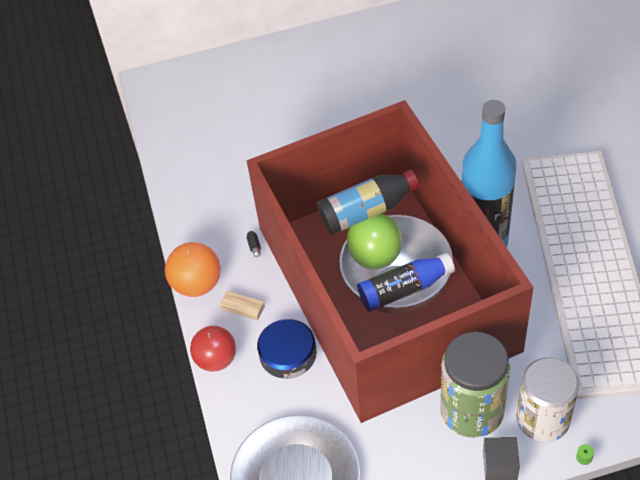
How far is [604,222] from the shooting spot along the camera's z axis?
1698mm

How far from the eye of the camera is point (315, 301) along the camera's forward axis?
151.8cm

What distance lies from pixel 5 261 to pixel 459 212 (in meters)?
1.433

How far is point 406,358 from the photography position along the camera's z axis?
145.8 cm

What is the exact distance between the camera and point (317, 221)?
5.764ft

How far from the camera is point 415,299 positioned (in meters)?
1.650

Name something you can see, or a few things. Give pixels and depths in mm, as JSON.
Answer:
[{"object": "can", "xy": [287, 348], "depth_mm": 1586}, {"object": "block", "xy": [242, 305], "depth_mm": 1658}]

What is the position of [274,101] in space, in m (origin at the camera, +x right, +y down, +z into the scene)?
(-0.079, -0.241, 1.922)

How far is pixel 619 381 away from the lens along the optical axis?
60.49 inches

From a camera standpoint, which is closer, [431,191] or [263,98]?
[431,191]

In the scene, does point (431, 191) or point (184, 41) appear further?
point (184, 41)

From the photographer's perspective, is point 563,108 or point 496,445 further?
point 563,108

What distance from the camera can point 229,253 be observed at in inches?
68.35

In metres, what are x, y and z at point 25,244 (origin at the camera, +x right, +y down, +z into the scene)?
(-0.715, 0.011, 2.681)

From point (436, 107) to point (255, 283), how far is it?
0.458m

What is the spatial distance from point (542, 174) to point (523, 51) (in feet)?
0.969

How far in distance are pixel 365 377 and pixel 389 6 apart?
855mm

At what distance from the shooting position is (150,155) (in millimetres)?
1869
